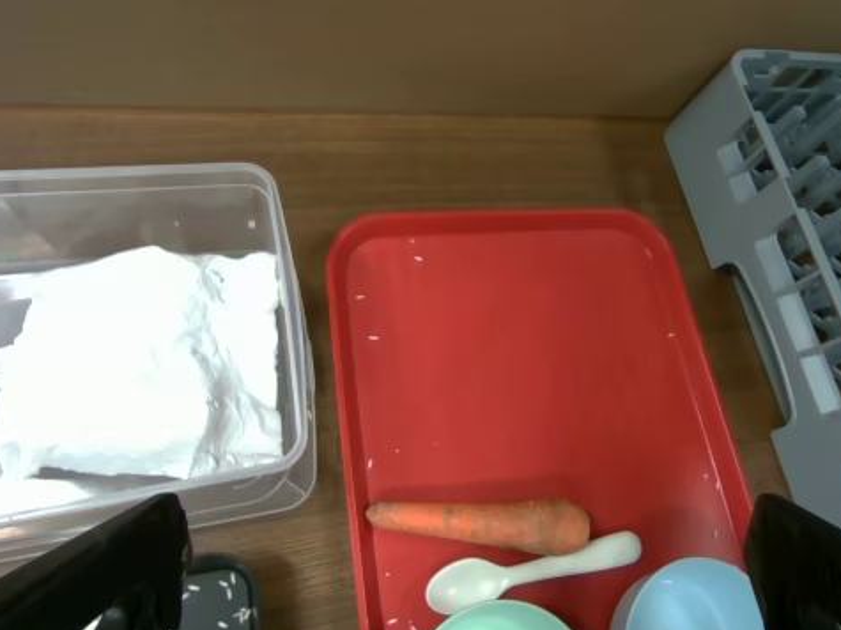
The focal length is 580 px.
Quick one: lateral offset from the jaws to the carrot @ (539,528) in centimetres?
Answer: 4.3 centimeters to the right, roughly.
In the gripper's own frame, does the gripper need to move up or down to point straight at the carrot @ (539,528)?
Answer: Move down.
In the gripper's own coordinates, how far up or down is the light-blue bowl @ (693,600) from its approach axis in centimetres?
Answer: Moving 27.9 centimeters down aligns it.
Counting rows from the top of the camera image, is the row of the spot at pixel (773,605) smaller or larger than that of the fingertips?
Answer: The row number is larger for the spot at pixel (773,605).
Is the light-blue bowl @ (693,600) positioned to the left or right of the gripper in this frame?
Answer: From what I can see, right.
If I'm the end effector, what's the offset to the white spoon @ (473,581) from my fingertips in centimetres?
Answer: 0.1 centimeters to the right, 24.3 centimeters down and 18.8 centimeters forward.
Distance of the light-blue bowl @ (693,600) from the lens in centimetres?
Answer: I'd say 39.9 centimeters.
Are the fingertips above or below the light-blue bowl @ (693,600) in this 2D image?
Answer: In the 2D image, the fingertips are above the light-blue bowl @ (693,600).
